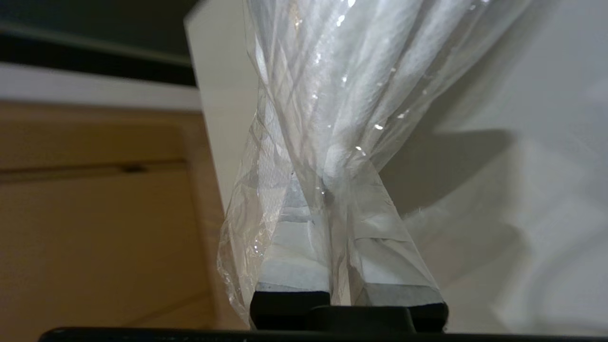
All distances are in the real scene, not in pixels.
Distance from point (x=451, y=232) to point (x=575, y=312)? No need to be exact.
3 inches

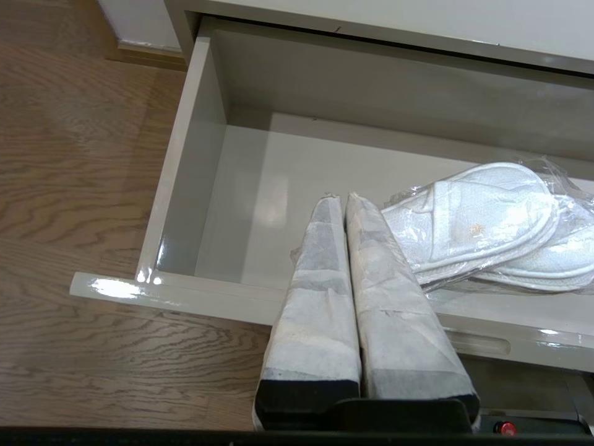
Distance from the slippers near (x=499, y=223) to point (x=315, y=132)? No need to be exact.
11 inches

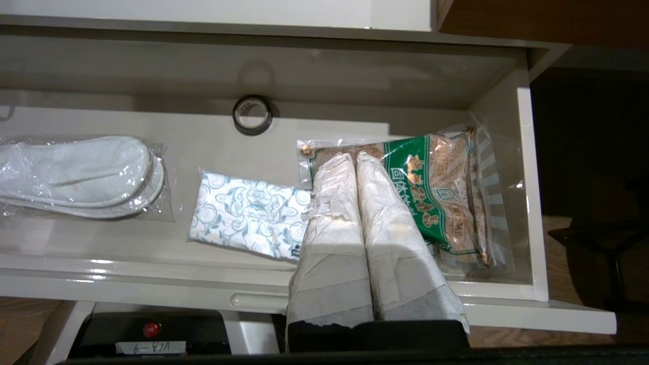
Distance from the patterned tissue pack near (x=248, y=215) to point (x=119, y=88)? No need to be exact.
12 inches

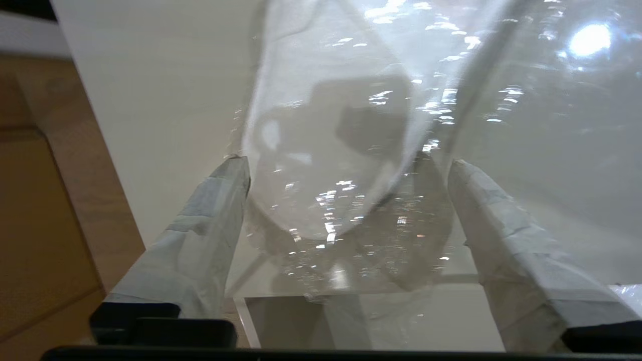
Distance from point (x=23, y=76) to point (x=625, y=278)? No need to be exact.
72 inches

